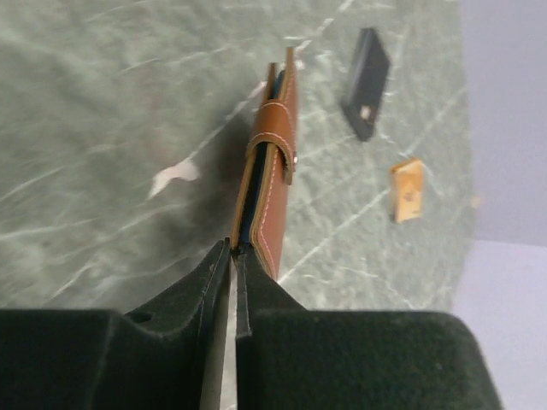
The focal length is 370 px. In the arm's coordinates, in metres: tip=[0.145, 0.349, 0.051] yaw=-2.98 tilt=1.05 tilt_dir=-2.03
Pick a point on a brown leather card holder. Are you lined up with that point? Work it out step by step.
Brown leather card holder: pixel (260, 219)
Going straight down, the gripper lands at: (163, 234)
Gap right in the picture ~ 0.001 m
Gap up in the picture ~ 0.013 m
Picture right, in the arm's axes = (cos(yaw), sin(yaw)) = (cos(-2.98), sin(-2.98)) = (-0.987, -0.161)
Picture up, in the arm's axes = (-sin(yaw), cos(yaw)) = (0.161, -0.987)
Move = gap right * picture right + gap up * picture up = 0.001 * (-0.987, -0.161) + 0.013 * (0.161, -0.987) = (0.001, -0.013) m
Goal = tip + move = (0.145, 0.349) + (0.001, -0.013) = (0.146, 0.336) m
Length of the move = sqrt(0.001**2 + (-0.013)**2) = 0.013 m
Lined up (within 0.02 m)? 0.013 < 0.02, so yes
